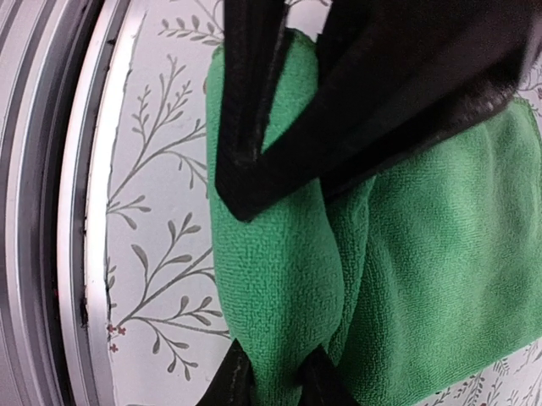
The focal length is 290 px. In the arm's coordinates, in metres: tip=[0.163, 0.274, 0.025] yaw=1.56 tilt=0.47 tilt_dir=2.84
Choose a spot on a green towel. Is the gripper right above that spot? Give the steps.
Green towel: pixel (412, 275)
Spot straight below the gripper: (276, 348)
Offset right in the picture ~ 0.061 m
Offset up in the picture ~ 0.020 m
Picture right, in the arm's axes = (cos(yaw), sin(yaw)) = (cos(1.56), sin(1.56)) = (0.011, 1.000)
Picture up, in the arm's axes = (-sin(yaw), cos(yaw)) = (-1.000, 0.011)
Move = offset right * picture right + offset up * picture up = 0.061 * (0.011, 1.000) + 0.020 * (-1.000, 0.011) = (-0.019, 0.061) m
Target = tip + move = (0.163, 0.274) + (-0.019, 0.061) = (0.144, 0.335) m
Length of the move = sqrt((-0.019)**2 + 0.061**2) = 0.064 m
Lined up (within 0.02 m)? 0.064 >= 0.02, so no
